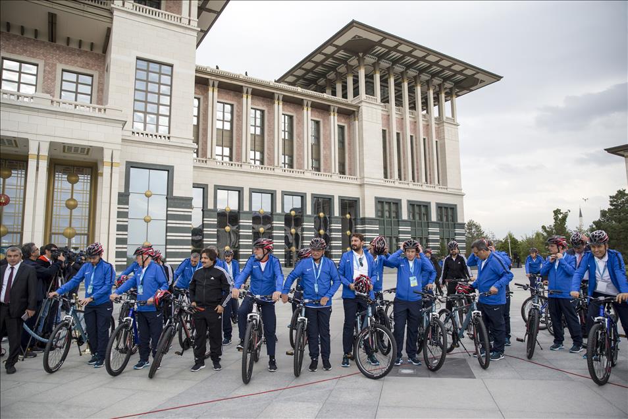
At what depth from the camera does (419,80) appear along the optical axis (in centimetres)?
4659

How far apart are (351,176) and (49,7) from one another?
2772 cm

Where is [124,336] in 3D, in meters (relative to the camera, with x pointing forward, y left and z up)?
(6.83, 3.28, -2.20)

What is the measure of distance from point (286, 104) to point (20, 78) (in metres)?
21.9

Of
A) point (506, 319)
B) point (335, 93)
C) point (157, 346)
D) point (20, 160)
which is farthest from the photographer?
point (335, 93)

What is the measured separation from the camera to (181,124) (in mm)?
25188

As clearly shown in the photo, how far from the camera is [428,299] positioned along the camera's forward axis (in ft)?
25.5

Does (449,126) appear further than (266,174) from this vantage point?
Yes

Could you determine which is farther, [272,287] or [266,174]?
[266,174]

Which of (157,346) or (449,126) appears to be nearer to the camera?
(157,346)

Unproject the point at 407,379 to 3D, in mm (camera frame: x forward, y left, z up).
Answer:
(6176, -1457, -2662)

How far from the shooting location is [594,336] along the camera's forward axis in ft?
19.0

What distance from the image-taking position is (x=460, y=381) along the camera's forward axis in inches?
238

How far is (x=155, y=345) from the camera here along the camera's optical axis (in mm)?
7219

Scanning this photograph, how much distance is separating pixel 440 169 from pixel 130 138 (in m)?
36.1

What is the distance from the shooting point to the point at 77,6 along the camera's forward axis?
21875 mm

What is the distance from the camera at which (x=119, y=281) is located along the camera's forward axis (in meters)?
8.81

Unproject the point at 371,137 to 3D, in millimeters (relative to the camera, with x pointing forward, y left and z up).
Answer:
(41594, -6068, 7594)

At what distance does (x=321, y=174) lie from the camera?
3881 centimetres

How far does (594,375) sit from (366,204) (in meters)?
34.8

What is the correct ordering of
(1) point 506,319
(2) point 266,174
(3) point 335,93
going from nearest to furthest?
(1) point 506,319 → (2) point 266,174 → (3) point 335,93

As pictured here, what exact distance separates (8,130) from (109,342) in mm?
3504

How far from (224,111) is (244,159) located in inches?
202
